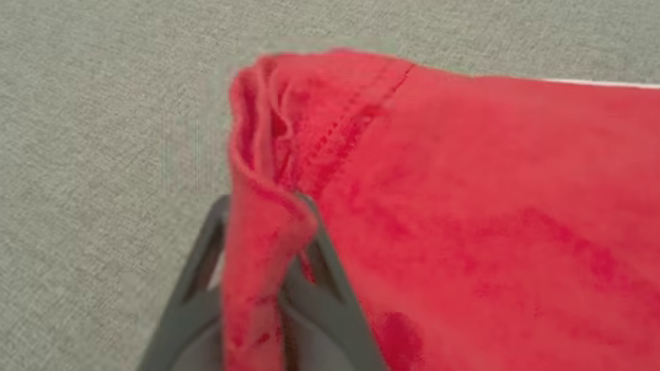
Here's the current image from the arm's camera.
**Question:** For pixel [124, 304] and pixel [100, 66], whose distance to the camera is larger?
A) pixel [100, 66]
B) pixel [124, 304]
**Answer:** A

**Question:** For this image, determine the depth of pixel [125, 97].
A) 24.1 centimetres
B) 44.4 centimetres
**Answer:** A

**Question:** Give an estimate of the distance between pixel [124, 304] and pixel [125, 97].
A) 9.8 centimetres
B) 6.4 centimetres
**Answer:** A

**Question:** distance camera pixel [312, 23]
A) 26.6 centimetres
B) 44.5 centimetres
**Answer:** A

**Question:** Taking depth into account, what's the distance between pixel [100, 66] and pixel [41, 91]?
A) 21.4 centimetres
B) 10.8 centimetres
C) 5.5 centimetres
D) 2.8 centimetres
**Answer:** D

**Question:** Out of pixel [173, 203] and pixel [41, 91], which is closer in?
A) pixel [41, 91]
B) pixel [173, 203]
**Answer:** B

